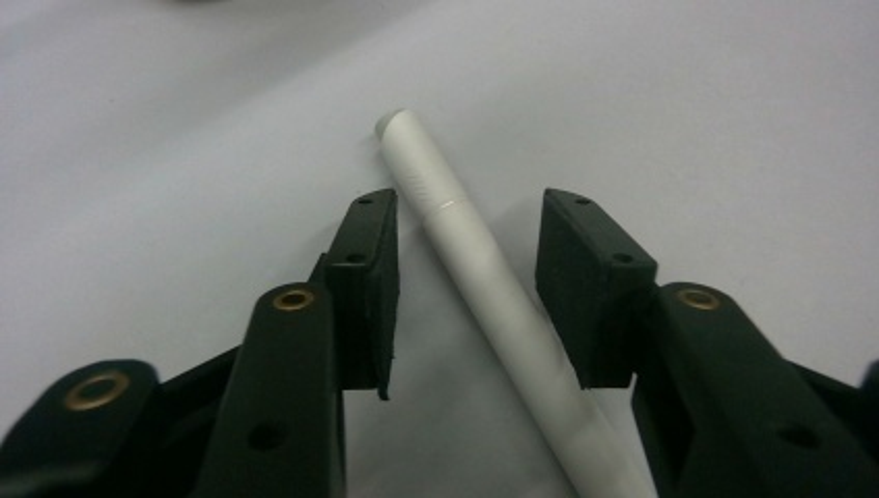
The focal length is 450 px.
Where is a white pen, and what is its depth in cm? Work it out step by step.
Position in the image: (488, 301)
Endpoints: (481, 329), (529, 300)
Size in the image = √((529 − 481)² + (329 − 300)²) = 56 px
Actual size ≈ 1.2 cm
Depth = focal length × actual size / size in the image = 450 × 1.2 / 56 = 9.6 cm
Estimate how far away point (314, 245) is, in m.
0.111
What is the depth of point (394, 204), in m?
0.102
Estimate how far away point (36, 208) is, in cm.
11.5
